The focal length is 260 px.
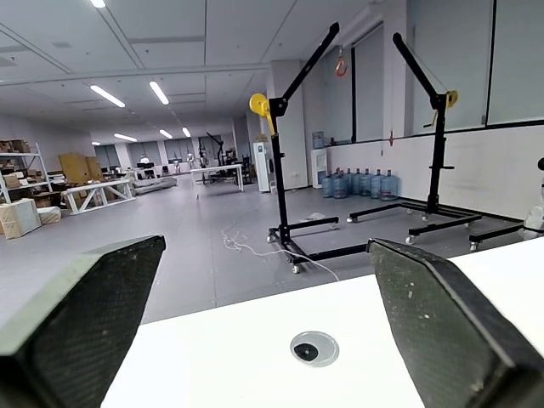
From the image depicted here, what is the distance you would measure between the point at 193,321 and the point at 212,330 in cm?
4.1

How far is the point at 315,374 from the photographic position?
283 millimetres

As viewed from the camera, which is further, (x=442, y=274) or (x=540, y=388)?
(x=442, y=274)

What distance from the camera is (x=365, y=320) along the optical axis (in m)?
0.35

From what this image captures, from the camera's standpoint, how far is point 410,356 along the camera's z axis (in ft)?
0.23

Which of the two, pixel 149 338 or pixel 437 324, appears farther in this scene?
pixel 149 338

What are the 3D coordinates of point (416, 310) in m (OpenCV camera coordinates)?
(0.037, 0.023, 0.067)

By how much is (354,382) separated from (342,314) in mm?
111

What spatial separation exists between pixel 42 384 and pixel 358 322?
0.36 m

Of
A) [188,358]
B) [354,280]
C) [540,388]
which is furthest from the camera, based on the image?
[354,280]

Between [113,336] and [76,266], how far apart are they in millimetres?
20

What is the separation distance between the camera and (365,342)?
31.7 centimetres

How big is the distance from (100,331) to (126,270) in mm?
16

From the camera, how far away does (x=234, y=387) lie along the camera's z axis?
0.28 m

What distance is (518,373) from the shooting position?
40mm

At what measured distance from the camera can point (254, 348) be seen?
1.077ft

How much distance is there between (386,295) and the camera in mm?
83

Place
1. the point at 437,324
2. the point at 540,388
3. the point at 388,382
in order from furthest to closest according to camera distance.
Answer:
the point at 388,382 → the point at 437,324 → the point at 540,388

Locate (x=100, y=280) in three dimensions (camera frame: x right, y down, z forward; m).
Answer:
(-0.041, 0.014, 0.062)

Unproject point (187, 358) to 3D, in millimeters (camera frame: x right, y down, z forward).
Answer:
(-106, 170, 326)

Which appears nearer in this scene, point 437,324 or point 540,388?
point 540,388

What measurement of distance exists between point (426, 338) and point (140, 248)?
0.08m

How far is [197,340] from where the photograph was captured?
35.4 cm
